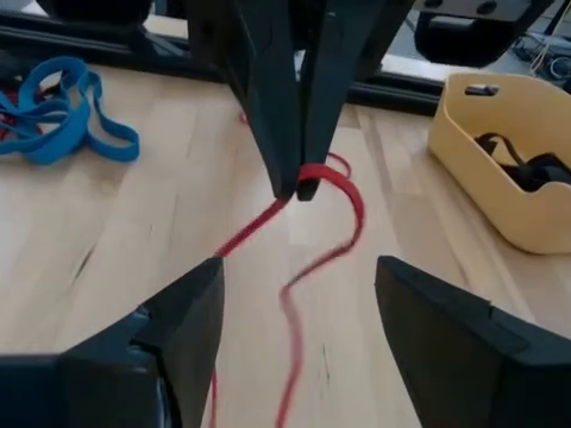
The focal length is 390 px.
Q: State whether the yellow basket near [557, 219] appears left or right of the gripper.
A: Relative to my fingers, the yellow basket near [557, 219] is on my right.
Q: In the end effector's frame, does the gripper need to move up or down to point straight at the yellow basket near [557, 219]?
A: In the gripper's frame, pointing straight at the yellow basket near [557, 219] requires the gripper to move down.
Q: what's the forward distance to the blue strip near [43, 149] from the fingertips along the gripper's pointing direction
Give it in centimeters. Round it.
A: Counting only the direction the gripper points, the blue strip near [43, 149] is ahead of the jaw tips by 21 centimeters.
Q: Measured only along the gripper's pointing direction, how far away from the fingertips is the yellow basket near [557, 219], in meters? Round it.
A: The axial distance from the jaws to the yellow basket near [557, 219] is 0.19 meters.
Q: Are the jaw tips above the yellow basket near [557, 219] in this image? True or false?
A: False.
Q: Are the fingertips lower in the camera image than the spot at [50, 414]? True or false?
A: False.
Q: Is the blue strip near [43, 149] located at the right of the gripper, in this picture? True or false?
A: false
